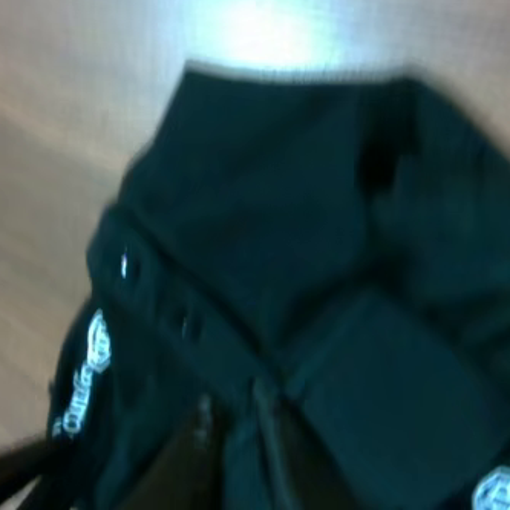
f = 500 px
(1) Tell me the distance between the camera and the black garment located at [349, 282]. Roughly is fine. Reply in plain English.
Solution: Measured from the camera, the black garment located at [349, 282] is 18 centimetres away.
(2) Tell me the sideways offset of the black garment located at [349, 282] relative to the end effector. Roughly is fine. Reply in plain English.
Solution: The TCP must translate sideways to align with the black garment located at [349, 282], by 4 centimetres to the right.
